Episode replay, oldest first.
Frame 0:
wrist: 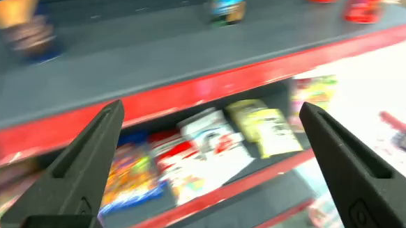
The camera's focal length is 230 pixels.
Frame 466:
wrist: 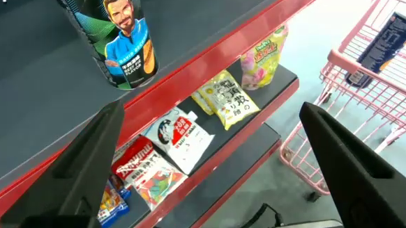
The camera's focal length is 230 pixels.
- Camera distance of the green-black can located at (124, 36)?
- ~21 cm
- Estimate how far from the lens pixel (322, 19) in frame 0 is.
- ~51 cm
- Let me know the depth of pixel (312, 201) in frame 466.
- ~103 cm
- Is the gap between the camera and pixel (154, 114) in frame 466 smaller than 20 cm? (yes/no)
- no
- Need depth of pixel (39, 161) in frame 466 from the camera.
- ~22 cm
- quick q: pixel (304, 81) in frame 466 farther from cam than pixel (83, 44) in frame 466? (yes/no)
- yes
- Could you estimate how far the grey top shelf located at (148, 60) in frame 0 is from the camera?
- ~39 cm
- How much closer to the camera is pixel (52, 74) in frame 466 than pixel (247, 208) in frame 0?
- 70 cm
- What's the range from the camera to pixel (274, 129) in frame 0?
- ~78 cm
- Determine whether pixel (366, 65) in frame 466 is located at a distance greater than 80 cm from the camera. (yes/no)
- no
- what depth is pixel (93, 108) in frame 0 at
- ~30 cm
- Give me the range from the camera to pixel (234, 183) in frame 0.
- ~67 cm
